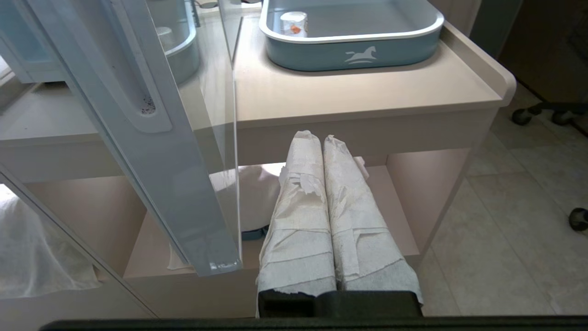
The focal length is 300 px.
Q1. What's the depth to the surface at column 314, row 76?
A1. Estimated at 527 millimeters.

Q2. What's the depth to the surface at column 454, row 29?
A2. Estimated at 571 millimeters.

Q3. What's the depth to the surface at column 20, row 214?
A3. Estimated at 737 millimeters.

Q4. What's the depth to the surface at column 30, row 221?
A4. Estimated at 742 millimeters.

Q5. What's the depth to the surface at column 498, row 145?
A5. Estimated at 1629 millimeters.

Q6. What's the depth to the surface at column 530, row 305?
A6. Estimated at 1074 millimeters.

